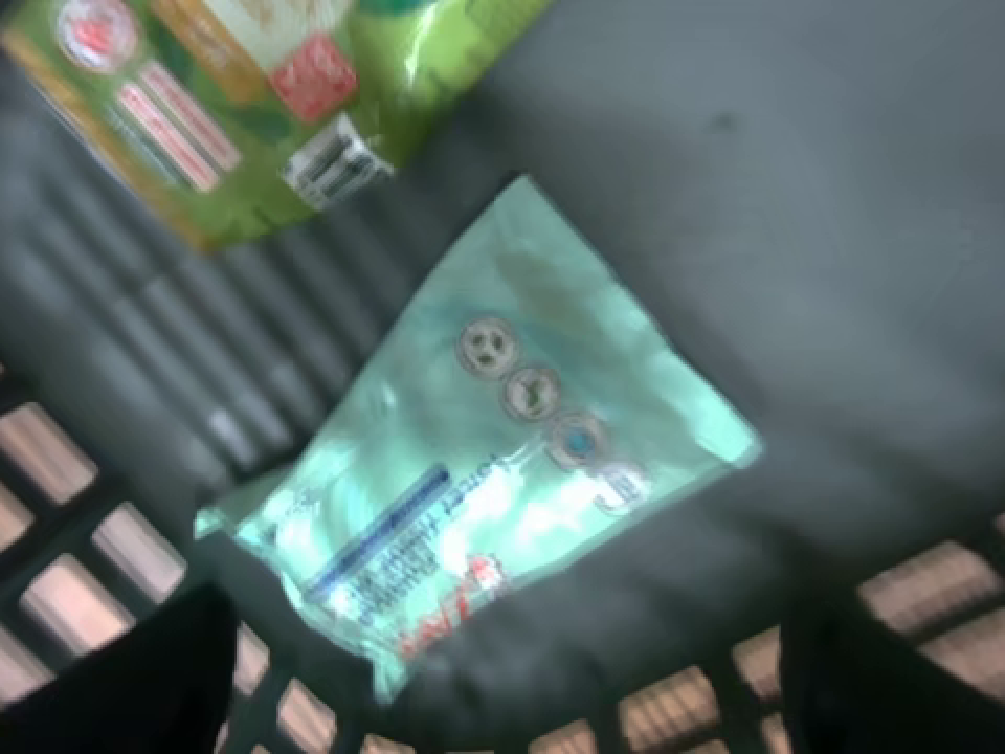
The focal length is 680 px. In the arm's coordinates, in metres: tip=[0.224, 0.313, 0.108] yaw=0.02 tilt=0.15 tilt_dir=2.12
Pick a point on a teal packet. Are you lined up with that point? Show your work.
Teal packet: at (524, 426)
Going straight down, the gripper lands at: (516, 430)
Gap right in the picture ≈ 0.002 m
Gap up in the picture ≈ 0.001 m
Picture right, in the arm's axes = (cos(yaw), sin(yaw)) = (cos(0.02), sin(0.02)) = (1.000, 0.020)
Picture up, in the arm's axes = (-sin(yaw), cos(yaw)) = (-0.020, 1.000)
Move = gap right · picture right + gap up · picture up = 0.002 · (1.000, 0.020) + 0.001 · (-0.020, 1.000) = (0.002, 0.001) m
Target = tip + move = (0.224, 0.313) + (0.002, 0.001) = (0.226, 0.314) m
Length of the move = √(0.002² + 0.001²) = 0.002 m
Lined up (within 0.02 m)? 0.002 < 0.02, so yes
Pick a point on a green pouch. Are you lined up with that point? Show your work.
Green pouch: at (250, 103)
Going straight down, the gripper lands at: (516, 430)
Gap right in the picture ≈ -0.051 m
Gap up in the picture ≈ 0.070 m
Picture right, in the arm's axes = (cos(yaw), sin(yaw)) = (cos(0.02), sin(0.02)) = (1.000, 0.020)
Picture up, in the arm's axes = (-sin(yaw), cos(yaw)) = (-0.020, 1.000)
Move = gap right · picture right + gap up · picture up = -0.051 · (1.000, 0.020) + 0.070 · (-0.020, 1.000) = (-0.052, 0.069) m
Target = tip + move = (0.224, 0.313) + (-0.052, 0.069) = (0.172, 0.382) m
Length of the move = √((-0.052)² + 0.069²) = 0.086 m
Lined up (within 0.02 m)? 0.086 ≥ 0.02, so no
